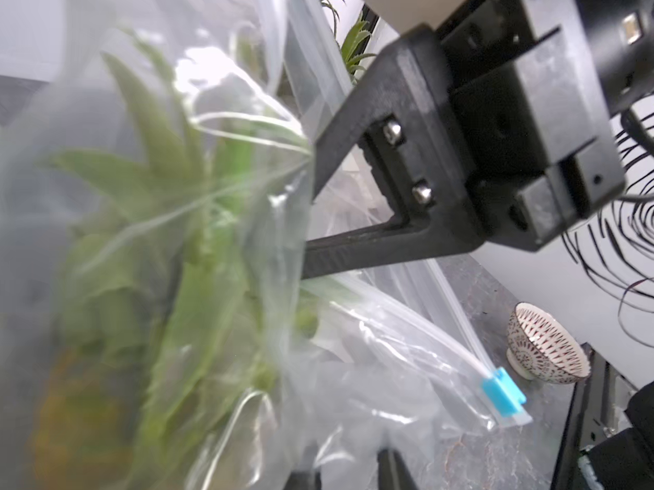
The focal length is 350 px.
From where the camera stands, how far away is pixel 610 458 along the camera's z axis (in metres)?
0.339

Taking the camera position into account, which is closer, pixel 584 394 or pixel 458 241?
pixel 458 241

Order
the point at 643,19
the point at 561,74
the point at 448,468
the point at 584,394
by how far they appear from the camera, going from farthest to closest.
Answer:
the point at 584,394 → the point at 448,468 → the point at 643,19 → the point at 561,74

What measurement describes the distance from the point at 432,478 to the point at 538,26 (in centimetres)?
31.9

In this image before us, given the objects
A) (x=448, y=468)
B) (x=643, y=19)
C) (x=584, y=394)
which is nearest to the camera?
(x=643, y=19)

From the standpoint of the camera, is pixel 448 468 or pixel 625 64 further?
pixel 448 468

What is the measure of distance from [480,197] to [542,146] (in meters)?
0.025

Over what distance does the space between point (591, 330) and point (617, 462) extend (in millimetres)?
334

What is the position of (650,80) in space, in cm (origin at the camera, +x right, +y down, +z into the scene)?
(11.4, -5.4, 11.9)

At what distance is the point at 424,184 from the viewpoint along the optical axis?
11.6 cm

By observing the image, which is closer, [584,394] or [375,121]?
[375,121]

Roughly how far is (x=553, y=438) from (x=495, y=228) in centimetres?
41.9

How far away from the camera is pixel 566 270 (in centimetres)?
61.8

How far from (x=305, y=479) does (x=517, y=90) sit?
0.329 ft

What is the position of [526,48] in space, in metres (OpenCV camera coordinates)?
(0.049, -0.045, 0.085)

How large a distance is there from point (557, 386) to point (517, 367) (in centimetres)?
8.4

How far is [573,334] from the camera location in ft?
2.049

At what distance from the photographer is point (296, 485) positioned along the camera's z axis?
74 mm

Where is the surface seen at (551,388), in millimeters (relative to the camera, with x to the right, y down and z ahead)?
(313, 188, 461)

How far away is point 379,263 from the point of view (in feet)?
0.403

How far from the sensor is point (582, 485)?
1.132 ft

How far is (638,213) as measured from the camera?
54.2 centimetres

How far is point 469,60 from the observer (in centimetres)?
10.1
